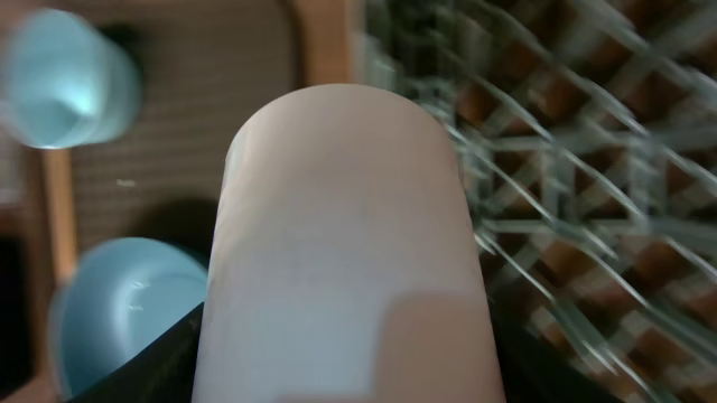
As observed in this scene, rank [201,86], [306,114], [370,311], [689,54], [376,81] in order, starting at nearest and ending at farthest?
[370,311] < [306,114] < [376,81] < [689,54] < [201,86]

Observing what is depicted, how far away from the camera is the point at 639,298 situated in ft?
0.75

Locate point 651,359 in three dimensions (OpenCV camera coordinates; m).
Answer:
(0.187, 0.101, 0.227)

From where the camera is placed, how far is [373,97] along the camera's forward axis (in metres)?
0.09

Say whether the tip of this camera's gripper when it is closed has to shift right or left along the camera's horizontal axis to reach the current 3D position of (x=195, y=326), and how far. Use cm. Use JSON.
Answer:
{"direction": "left", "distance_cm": 3.4}

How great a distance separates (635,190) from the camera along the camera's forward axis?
0.22 metres

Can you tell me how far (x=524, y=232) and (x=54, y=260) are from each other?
464mm

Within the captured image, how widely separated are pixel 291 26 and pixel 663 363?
1.165ft

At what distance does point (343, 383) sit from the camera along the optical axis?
61mm

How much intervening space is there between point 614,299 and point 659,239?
0.05 m

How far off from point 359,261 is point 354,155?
0.081 feet

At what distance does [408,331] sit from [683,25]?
0.864 ft

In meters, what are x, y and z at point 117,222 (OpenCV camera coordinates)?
(-0.238, 0.023, 0.361)

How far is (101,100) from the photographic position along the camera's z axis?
0.990 feet

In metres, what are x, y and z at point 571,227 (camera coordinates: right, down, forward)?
(0.140, 0.018, 0.233)

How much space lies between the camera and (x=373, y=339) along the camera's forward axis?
65 mm

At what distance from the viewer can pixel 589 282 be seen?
0.775 feet

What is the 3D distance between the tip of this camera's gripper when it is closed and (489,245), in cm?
18.2

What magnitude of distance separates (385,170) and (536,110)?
0.662ft

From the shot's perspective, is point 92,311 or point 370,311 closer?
point 370,311

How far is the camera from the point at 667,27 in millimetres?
214

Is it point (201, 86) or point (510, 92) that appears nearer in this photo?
point (510, 92)

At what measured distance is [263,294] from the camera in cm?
7.0

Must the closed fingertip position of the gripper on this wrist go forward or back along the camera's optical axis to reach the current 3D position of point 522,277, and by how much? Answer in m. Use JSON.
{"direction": "forward", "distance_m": 0.152}

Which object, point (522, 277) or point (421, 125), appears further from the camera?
point (522, 277)

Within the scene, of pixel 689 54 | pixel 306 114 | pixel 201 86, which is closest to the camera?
pixel 306 114

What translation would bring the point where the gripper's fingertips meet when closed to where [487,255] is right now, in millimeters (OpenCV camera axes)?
(93, 4, 158)
